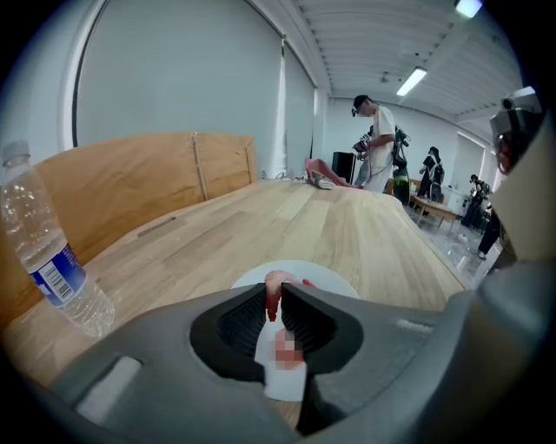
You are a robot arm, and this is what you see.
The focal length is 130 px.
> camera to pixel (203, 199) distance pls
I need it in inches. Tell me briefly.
Its depth is about 20 inches.
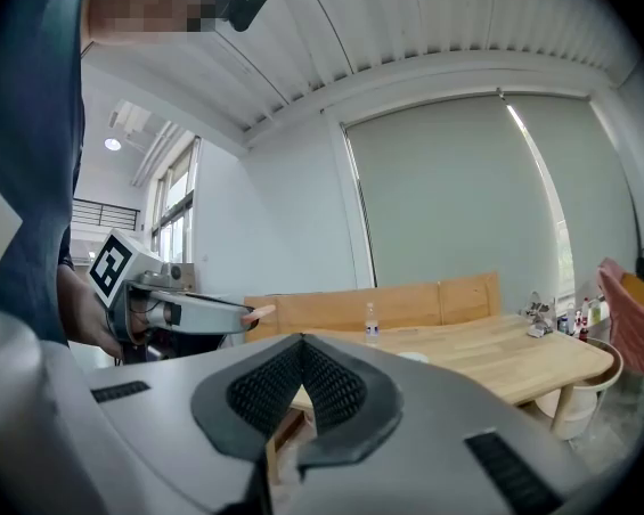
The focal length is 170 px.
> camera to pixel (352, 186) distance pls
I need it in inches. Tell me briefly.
Its depth is about 52 inches.
